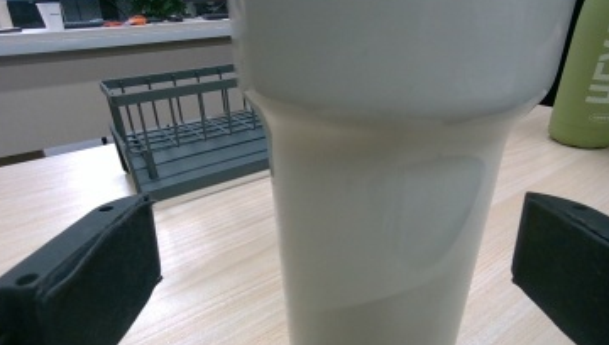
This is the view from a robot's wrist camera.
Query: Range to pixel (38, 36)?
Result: 130 cm from the camera.
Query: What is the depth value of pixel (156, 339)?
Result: 20 cm or so.
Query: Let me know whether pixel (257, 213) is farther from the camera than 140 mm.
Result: Yes.
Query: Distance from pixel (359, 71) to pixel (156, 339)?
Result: I'd say 19 cm.
